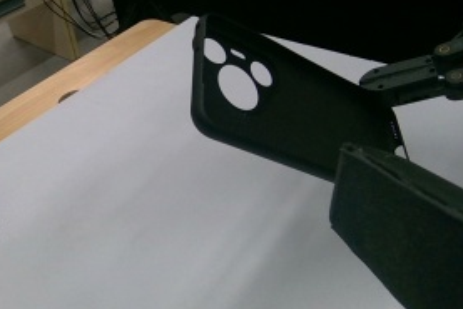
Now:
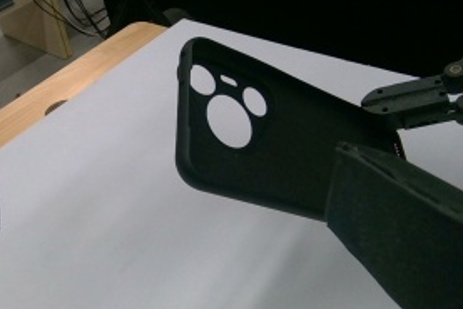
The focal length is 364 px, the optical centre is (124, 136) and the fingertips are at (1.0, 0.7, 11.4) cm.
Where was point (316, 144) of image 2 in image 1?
[317, 114]
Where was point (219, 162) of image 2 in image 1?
[230, 119]
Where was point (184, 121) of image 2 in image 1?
[199, 79]
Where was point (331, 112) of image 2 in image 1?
[331, 89]
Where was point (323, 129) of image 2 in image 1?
[324, 103]
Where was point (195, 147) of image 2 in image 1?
[208, 103]
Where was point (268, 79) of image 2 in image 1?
[273, 55]
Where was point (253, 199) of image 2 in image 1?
[261, 152]
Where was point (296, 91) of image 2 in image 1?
[299, 67]
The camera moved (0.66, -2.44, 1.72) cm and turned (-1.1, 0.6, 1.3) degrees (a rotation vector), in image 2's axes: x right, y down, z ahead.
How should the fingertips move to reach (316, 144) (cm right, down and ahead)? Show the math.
Match in image 1: (317, 114)
Lens distortion: small
Corrected for the turn = (317, 114) rotated by (1.1, -0.6, -1.3) degrees = (312, 103)
Parallax in y = 103 - 144 = -41 px
Pixels from centre = 103 - 136 = -33 px
Depth = (focal length · move down - pixels from centre · move ahead) / parallax = (364 · (-2.44) - (-33) · 1.72) / (-41) = (-888.16 - (-56.76)) / (-41) = -831.4 / (-41) = 20.3 cm
Right of the camera = (x - centre x) · depth / focal length = (316 - 124) · 20.3 / 364 = 10.7 cm
Down from the camera = (y - centre y) · depth / focal length = (144 - 136) · 20.3 / 364 = 0.4 cm
From the fingertips = (right, down, depth) - fingertips = (10.7, 0.4, 20.3) - (1.0, 0.7, 11.4) = (9.7, -0.3, 8.9) cm
Would the fingertips close on that exact spot? no
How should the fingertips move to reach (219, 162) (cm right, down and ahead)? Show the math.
Match in image 1: (230, 119)
Lens distortion: small
Corrected for the turn = (230, 119) rotated by (1.1, -0.6, -1.3) degrees = (226, 110)
Parallax in y = 110 - 162 = -52 px
Pixels from centre = 110 - 136 = -26 px
Depth = (focal length · move down - pixels from centre · move ahead) / parallax = (364 · (-2.44) - (-26) · 1.72) / (-52) = (-888.16 - (-44.72)) / (-52) = -843.44 / (-52) = 16.2 cm
Right of the camera = (x - centre x) · depth / focal length = (219 - 124) · 16.2 / 364 = 4.2 cm
Down from the camera = (y - centre y) · depth / focal length = (162 - 136) · 16.2 / 364 = 1.2 cm
From the fingertips = (right, down, depth) - fingertips = (4.2, 1.2, 16.2) - (1.0, 0.7, 11.4) = (3.2, 0.5, 4.8) cm
Would the fingertips close on that exact spot? no
